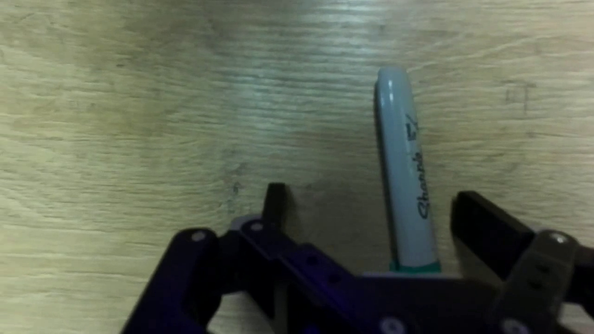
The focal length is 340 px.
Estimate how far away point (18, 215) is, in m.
0.175
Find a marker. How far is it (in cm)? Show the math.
Pixel: (415, 259)
Edge pixels: (382, 172), (424, 168)
Size in pixels = √((424 − 382)² + (172 − 168)²) = 42 px
Physical size ≈ 1.8 cm
Distance = focal length × physical size ÷ size in pixels = 340 × 1.8 ÷ 42 = 14.6 cm
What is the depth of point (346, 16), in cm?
16.1
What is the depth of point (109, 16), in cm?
17.0
